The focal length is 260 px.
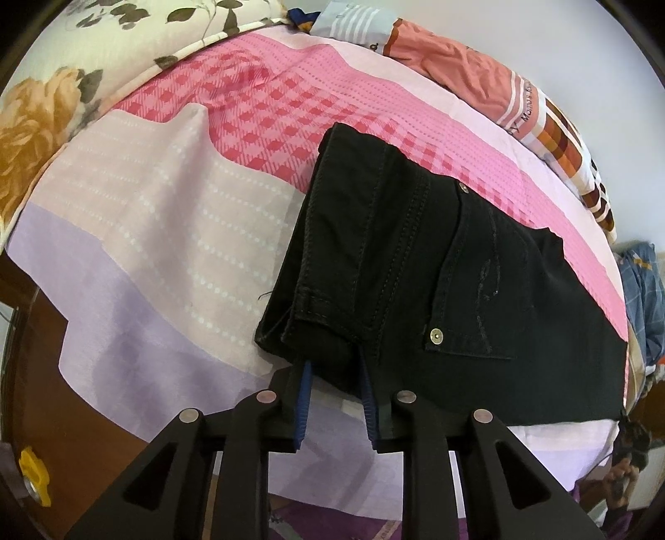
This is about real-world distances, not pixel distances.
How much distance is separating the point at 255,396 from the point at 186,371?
6.1 centimetres

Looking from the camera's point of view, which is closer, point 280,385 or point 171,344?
point 280,385

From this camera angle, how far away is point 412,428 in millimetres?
63

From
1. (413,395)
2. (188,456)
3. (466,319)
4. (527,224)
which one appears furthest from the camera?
(527,224)

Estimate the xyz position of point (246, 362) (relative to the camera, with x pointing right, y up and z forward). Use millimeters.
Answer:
(-46, -43, 126)

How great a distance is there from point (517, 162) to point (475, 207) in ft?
1.045

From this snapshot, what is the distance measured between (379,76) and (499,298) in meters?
0.358

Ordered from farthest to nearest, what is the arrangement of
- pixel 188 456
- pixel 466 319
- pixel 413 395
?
1. pixel 466 319
2. pixel 413 395
3. pixel 188 456

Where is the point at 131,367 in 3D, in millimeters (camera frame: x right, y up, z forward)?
(-97, -41, 90)

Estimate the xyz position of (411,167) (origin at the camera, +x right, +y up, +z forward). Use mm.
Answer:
(51, 75, 150)

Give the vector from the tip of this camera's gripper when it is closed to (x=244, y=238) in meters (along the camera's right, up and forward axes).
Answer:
(-0.055, 0.062, 0.022)

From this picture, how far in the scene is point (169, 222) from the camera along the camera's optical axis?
0.121 m

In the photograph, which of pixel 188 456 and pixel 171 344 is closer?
pixel 188 456

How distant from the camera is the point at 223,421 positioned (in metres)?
0.069

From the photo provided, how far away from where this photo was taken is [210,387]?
11.4 centimetres

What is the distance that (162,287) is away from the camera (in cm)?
11.3

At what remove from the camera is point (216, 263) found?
0.142m

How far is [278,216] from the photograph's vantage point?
164mm

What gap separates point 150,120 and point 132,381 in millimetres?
231

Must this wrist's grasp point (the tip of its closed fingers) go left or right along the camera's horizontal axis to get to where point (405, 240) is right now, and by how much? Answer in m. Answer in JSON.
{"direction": "right", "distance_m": 0.040}

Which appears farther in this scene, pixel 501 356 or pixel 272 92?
pixel 272 92

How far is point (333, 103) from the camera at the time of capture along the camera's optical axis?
235mm

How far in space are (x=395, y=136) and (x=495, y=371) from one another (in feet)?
0.792

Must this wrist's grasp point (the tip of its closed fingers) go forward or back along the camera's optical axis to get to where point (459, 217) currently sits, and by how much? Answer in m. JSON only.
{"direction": "forward", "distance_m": 0.023}

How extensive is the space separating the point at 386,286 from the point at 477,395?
0.102 metres

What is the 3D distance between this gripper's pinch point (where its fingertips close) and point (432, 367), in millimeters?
60

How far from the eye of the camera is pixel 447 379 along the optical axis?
0.447ft
